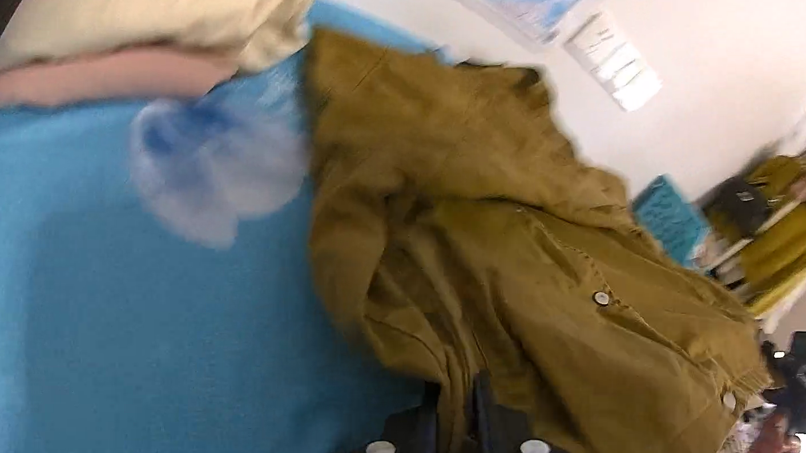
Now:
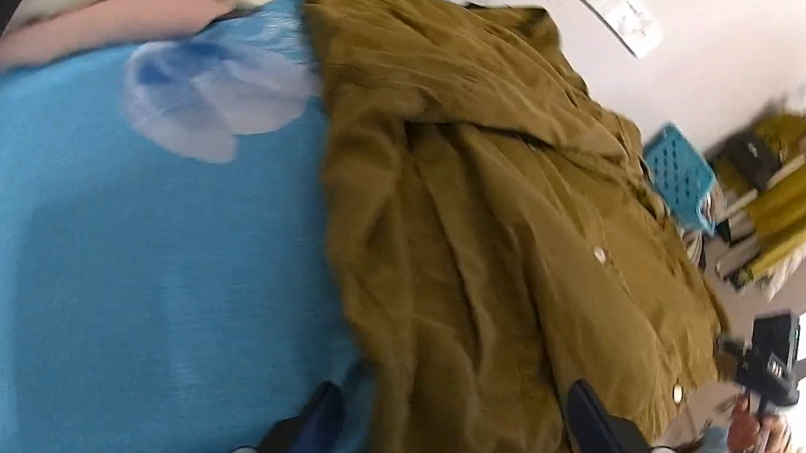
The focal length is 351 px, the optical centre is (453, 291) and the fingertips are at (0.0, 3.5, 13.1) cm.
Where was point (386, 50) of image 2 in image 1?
[370, 126]
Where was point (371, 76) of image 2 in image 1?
[354, 153]
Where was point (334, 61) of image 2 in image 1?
[324, 135]
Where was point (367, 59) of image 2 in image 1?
[351, 135]
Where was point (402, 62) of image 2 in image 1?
[383, 139]
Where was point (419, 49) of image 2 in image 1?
[402, 123]
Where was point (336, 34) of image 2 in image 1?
[327, 105]
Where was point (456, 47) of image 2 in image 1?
[441, 117]
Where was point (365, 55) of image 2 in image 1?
[350, 131]
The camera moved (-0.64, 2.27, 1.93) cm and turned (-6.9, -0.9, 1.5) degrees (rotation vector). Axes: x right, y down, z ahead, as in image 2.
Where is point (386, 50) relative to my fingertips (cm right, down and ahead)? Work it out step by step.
In image 1: (370, 126)
Lens distortion: too large to triangulate
Estimated depth ~ 19.1 cm
Right of the camera ~ -4.5 cm
Down from the camera ~ -16.1 cm
From the fingertips = (right, down, depth) - fingertips = (-4.5, -16.1, 19.1) - (0.0, 3.5, 13.1) = (-4.5, -19.6, 6.0) cm
Between the fingers? no
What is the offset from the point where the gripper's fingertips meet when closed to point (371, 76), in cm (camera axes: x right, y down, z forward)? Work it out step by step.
In image 1: (354, 153)
Lens distortion: too large to triangulate
Estimated depth ~ 17.3 cm
Right of the camera ~ -4.8 cm
Down from the camera ~ -12.5 cm
From the fingertips = (right, down, depth) - fingertips = (-4.8, -12.5, 17.3) - (0.0, 3.5, 13.1) = (-4.8, -16.0, 4.2) cm
Between the fingers? no
